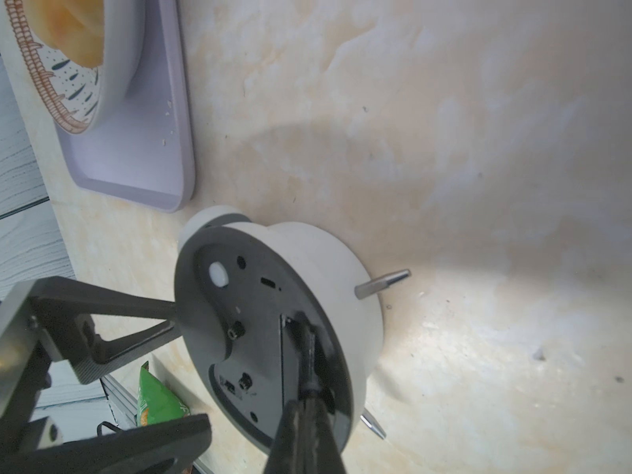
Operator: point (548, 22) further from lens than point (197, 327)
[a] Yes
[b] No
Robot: [b] No
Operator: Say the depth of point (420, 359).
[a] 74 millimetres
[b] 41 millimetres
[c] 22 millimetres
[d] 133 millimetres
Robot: [d] 133 millimetres
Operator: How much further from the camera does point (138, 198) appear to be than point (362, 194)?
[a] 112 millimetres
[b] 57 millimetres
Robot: [a] 112 millimetres
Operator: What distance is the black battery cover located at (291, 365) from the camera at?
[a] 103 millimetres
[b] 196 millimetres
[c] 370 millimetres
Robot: [a] 103 millimetres
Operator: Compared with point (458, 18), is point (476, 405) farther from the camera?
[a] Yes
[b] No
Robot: [a] Yes
